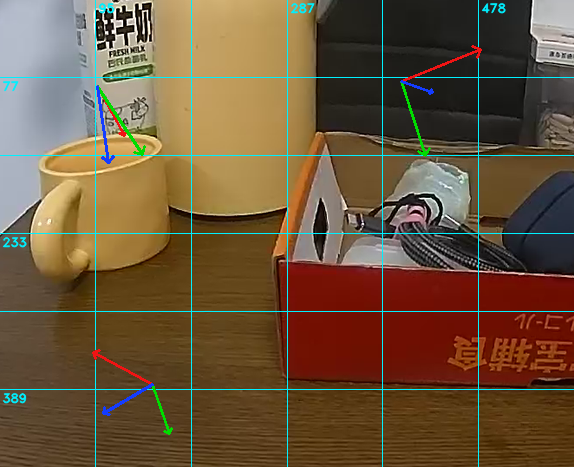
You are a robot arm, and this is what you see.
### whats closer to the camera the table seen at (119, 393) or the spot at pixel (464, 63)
The table seen at (119, 393).

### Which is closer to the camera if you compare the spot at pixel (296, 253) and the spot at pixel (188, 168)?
The spot at pixel (296, 253).

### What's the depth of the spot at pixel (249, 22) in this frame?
48.5 cm.

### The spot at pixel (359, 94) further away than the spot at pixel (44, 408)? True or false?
True.

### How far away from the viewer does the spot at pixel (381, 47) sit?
62.3 cm.

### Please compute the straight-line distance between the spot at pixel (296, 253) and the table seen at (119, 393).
12.2 cm.

